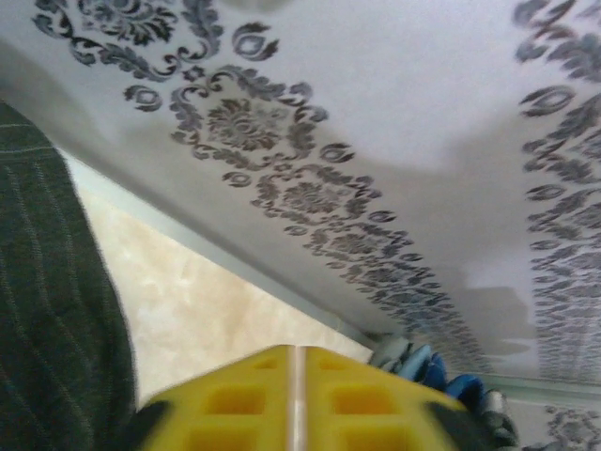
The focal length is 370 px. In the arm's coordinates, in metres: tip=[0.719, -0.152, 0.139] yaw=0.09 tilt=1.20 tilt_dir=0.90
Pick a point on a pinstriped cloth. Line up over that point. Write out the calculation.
Pinstriped cloth: pixel (68, 398)
Spot straight below the gripper: (61, 351)
Offset right in the image ≈ 0.005 m
Offset up in the image ≈ -0.018 m
Image right, in the arm's axes = (cos(yaw), sin(yaw)) = (cos(0.09), sin(0.09)) = (0.996, 0.090)
Image up, in the arm's axes = (-sin(yaw), cos(yaw)) = (-0.090, 0.996)
Move = offset right × image right + offset up × image up = 0.005 × (0.996, 0.090) + (-0.018) × (-0.090, 0.996) = (0.007, -0.017) m
Goal = tip + move = (0.719, -0.152) + (0.007, -0.017) = (0.726, -0.169) m
Length of the move = √(0.007² + (-0.017)²) = 0.018 m
Lined up before the move (within 0.02 m)? 0.018 < 0.02, so yes
